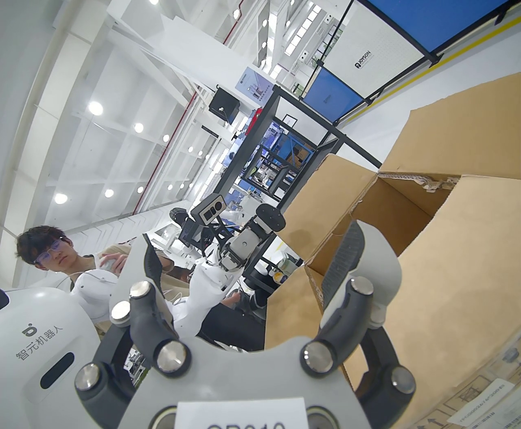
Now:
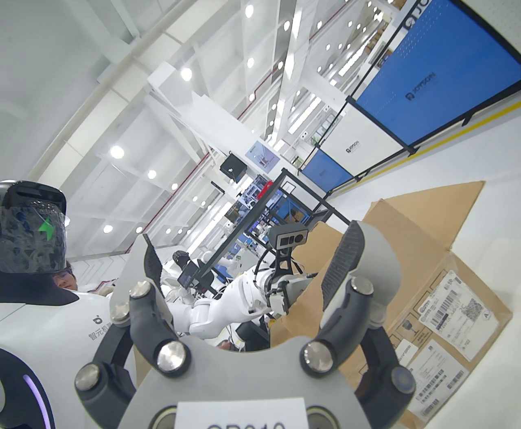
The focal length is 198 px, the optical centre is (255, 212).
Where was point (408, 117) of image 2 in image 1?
[431, 13]
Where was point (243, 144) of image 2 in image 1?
[232, 74]
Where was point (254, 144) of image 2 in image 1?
[244, 72]
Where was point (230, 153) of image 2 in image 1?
[218, 88]
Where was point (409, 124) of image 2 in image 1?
[432, 23]
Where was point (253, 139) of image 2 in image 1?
[243, 66]
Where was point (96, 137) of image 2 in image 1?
[66, 93]
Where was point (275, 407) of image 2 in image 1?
on the gripper
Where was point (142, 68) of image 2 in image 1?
out of view
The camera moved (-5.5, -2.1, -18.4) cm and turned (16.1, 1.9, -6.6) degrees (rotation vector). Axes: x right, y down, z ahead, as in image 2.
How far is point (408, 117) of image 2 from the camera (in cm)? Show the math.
Same point in image 1: (431, 13)
Lens distortion: too large to triangulate
Estimated depth ≈ 225.8 cm
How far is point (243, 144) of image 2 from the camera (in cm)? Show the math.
Same point in image 1: (232, 74)
Lens distortion: too large to triangulate
Estimated depth ≈ 407.4 cm
